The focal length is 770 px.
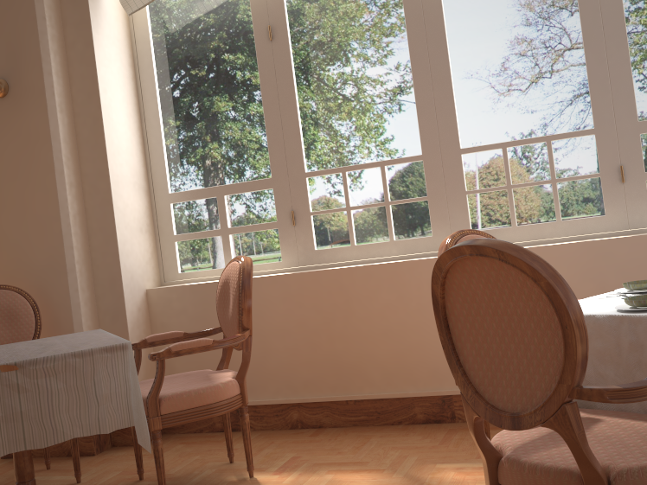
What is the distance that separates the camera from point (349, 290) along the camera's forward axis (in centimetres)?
384

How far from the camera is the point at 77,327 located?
13.2ft

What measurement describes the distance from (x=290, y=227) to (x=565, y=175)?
1.44 metres

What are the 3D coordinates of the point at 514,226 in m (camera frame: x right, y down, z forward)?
(0.93, -0.08, 3.68)

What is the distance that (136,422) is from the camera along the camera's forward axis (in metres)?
2.83

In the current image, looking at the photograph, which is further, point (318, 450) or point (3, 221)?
point (3, 221)

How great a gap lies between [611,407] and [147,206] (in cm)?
300

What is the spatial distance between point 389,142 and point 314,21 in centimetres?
76

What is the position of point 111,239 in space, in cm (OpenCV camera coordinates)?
(-111, -1, 409)

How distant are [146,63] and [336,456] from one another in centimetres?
242

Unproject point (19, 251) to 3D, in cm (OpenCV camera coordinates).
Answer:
(-159, 4, 411)

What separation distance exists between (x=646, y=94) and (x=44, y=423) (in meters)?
2.86

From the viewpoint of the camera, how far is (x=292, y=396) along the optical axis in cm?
399

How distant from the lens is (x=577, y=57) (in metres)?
3.54

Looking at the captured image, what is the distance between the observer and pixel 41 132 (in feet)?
13.2

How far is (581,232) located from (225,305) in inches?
66.6

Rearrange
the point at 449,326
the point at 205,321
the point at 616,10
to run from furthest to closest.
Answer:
the point at 205,321 > the point at 616,10 > the point at 449,326

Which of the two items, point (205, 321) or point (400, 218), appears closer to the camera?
point (400, 218)

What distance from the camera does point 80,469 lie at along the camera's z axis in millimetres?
3780

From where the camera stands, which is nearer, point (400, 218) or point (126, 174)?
point (400, 218)

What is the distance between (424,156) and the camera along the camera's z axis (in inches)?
150

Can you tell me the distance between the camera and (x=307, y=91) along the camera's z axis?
13.2 ft

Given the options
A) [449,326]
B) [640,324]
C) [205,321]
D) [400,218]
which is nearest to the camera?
[449,326]
